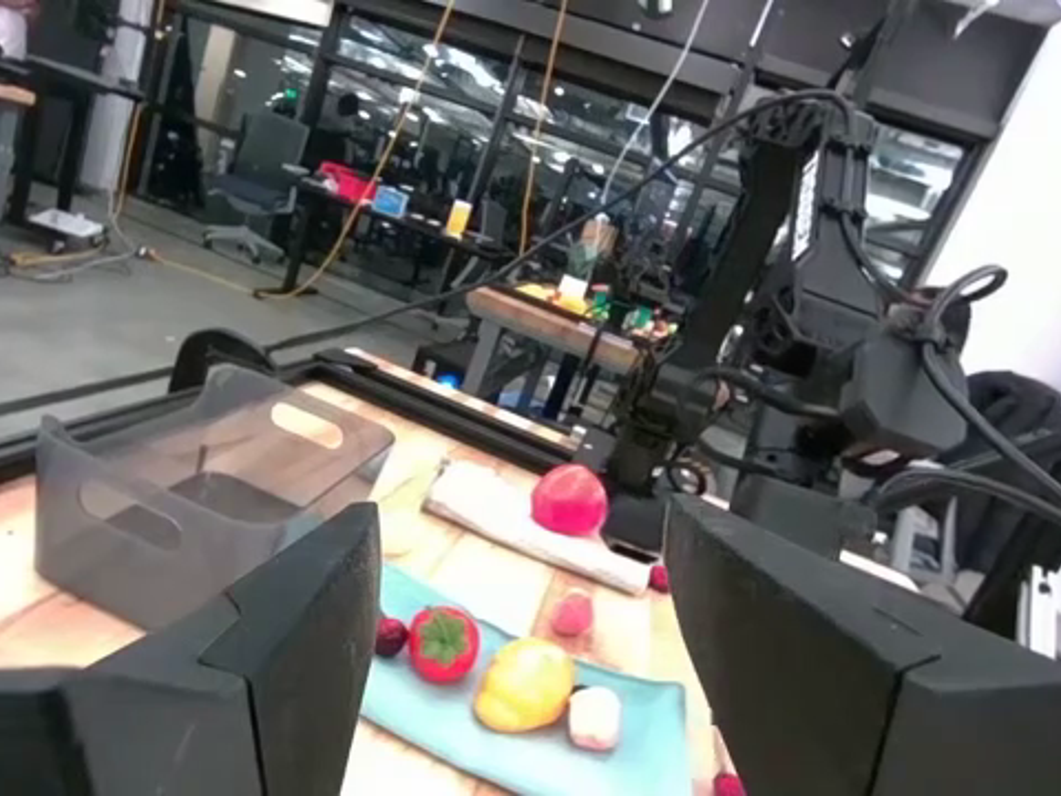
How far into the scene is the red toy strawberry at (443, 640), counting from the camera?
37.4 centimeters.
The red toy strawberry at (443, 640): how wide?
3.6 centimeters.
